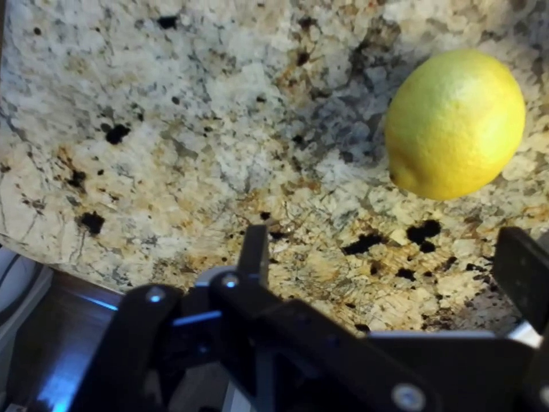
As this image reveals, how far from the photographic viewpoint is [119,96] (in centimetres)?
24.5

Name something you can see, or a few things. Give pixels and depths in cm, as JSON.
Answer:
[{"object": "speckled beige granite countertop", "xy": [177, 115], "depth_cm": 24.7}]

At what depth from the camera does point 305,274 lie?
0.309 meters

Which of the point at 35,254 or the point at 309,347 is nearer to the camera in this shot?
the point at 309,347

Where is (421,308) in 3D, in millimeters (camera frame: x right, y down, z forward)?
(112, 78, 313)

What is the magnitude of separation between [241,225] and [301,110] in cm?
9.4

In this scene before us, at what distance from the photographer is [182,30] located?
0.717ft

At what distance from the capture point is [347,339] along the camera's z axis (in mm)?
85

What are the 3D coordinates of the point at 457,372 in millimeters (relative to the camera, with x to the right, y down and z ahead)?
(37, 34, 82)

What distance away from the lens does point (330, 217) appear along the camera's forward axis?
276 millimetres

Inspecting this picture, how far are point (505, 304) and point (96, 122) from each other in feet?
1.003

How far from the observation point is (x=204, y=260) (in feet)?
1.026

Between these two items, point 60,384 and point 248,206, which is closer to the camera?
point 248,206

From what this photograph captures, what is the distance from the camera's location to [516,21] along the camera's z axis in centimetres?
19.3

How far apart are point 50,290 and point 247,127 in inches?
75.15

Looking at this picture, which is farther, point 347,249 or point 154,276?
point 154,276

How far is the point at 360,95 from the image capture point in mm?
225

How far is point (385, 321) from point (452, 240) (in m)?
0.093
